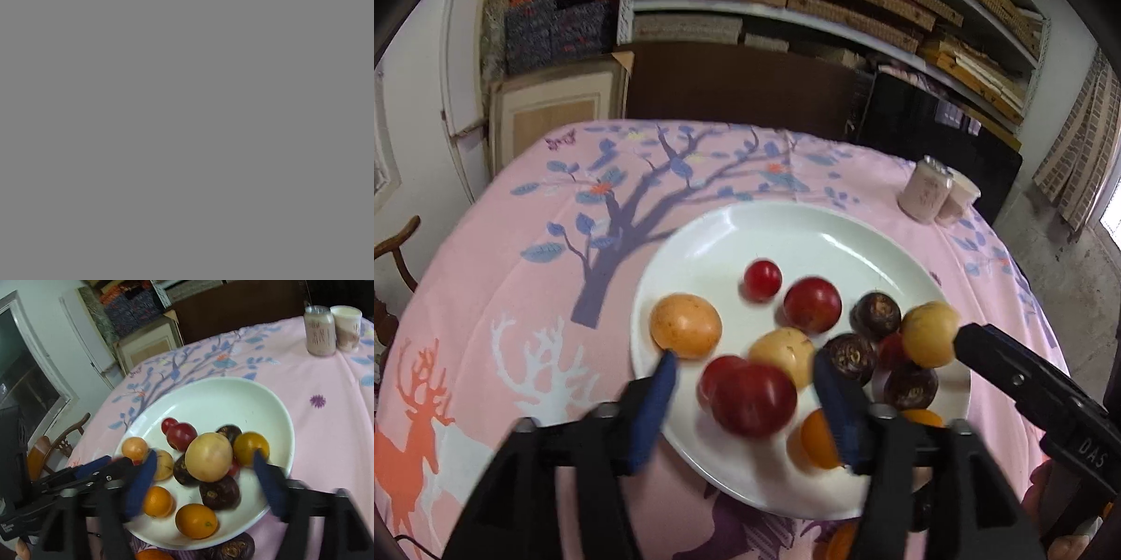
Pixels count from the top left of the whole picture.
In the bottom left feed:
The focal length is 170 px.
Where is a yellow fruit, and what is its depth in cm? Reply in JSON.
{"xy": [208, 457], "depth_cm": 13.3}
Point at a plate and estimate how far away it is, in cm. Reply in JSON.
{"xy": [221, 395], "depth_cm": 27.1}
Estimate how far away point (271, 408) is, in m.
0.200
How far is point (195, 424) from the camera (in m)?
0.263
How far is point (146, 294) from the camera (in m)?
1.030
